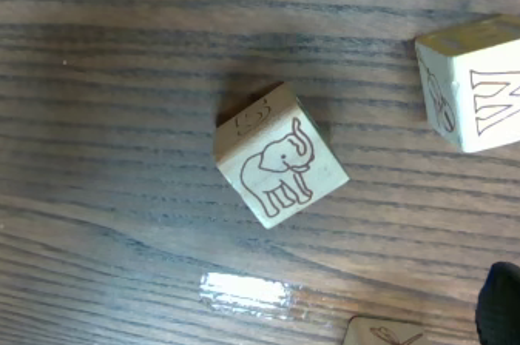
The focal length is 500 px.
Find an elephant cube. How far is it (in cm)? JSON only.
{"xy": [280, 156], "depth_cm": 14.8}
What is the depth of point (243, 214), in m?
0.189
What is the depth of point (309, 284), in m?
0.199
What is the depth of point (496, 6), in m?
0.164
